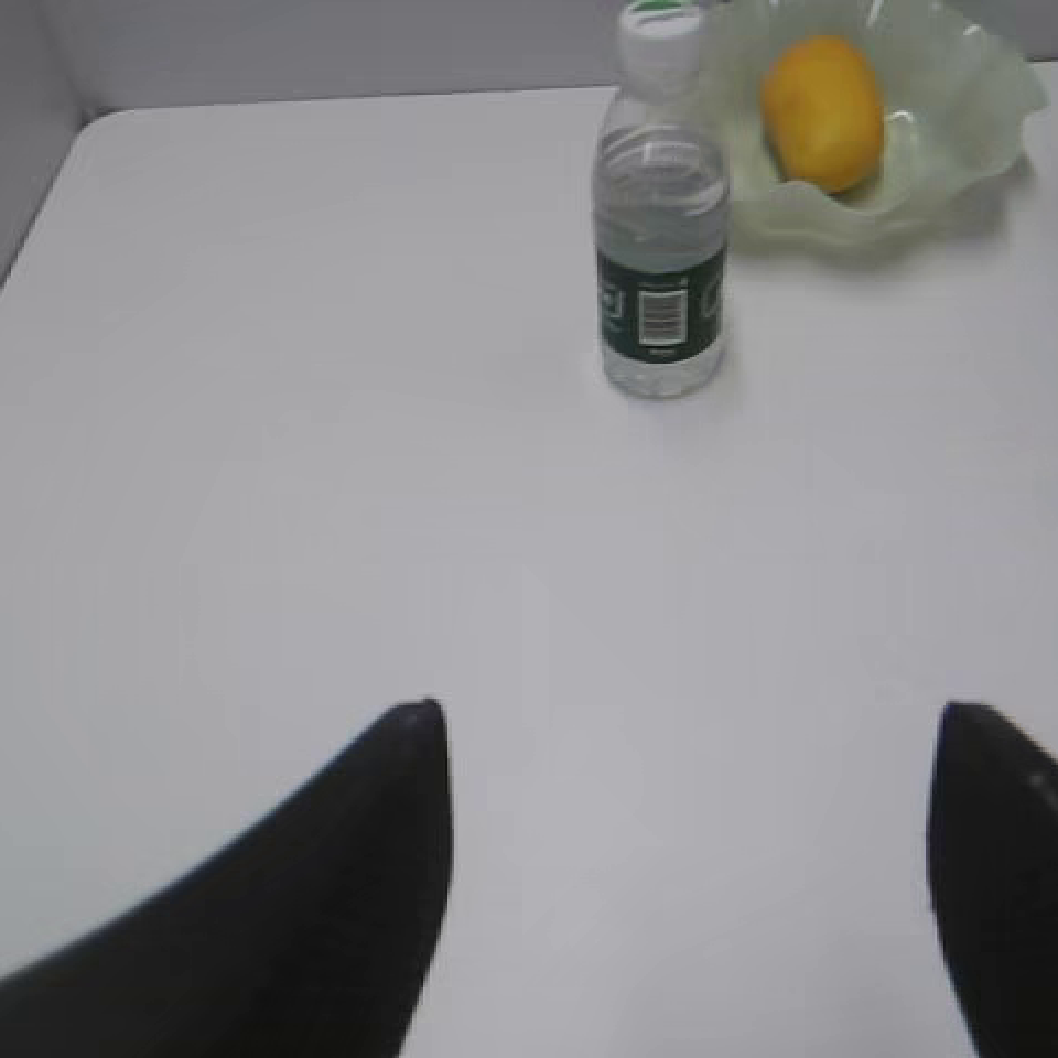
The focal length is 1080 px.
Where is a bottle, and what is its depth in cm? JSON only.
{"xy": [660, 170], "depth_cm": 43.4}
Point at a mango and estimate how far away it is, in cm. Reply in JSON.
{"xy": [823, 104], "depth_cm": 58.8}
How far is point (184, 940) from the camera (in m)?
0.073
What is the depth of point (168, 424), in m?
0.506
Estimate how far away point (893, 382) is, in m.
0.517
